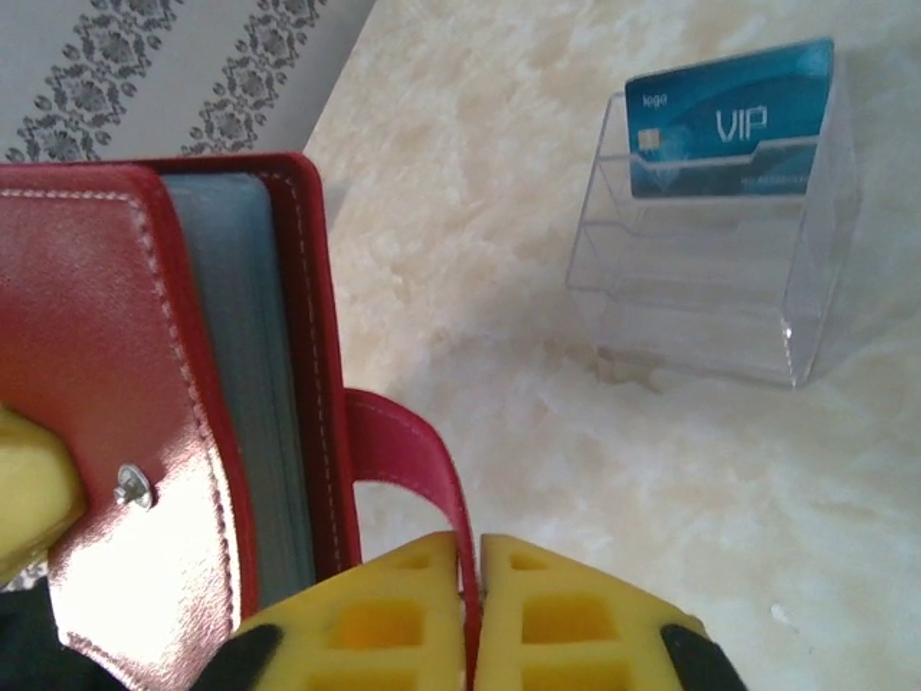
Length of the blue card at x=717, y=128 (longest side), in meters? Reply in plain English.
The estimate for the length of the blue card at x=717, y=128 is 0.08 m.
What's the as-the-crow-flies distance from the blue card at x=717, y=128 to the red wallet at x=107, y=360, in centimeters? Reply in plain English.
The direct distance between the blue card at x=717, y=128 and the red wallet at x=107, y=360 works out to 25 cm.
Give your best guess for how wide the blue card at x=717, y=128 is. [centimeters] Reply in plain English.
The blue card at x=717, y=128 measures 6 cm across.
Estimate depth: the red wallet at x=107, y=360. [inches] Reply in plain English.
The depth of the red wallet at x=107, y=360 is 3 in.
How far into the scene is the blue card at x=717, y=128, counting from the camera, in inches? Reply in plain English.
The blue card at x=717, y=128 is at a depth of 10 in.
